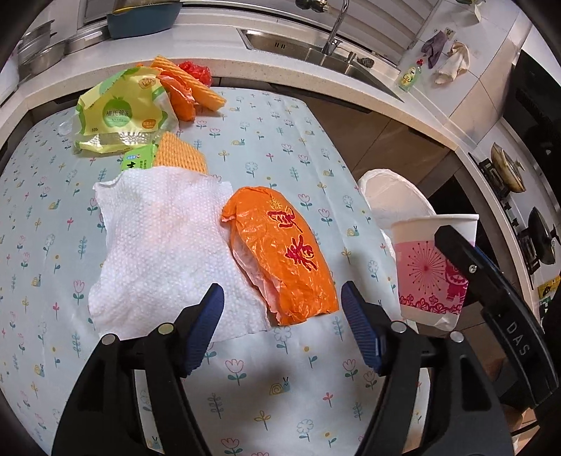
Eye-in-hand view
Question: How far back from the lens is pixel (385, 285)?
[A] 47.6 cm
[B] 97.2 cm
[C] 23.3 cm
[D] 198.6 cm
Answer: [C] 23.3 cm

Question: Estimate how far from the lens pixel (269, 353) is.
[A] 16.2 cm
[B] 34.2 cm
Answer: [A] 16.2 cm

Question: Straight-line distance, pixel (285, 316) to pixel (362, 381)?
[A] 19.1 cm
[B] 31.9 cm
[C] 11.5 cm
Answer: [C] 11.5 cm

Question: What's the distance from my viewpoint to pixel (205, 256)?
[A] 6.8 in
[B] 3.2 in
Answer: [A] 6.8 in

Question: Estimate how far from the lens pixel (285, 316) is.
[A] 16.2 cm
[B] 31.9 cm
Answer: [A] 16.2 cm

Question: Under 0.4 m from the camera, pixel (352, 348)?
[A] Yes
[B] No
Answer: [A] Yes

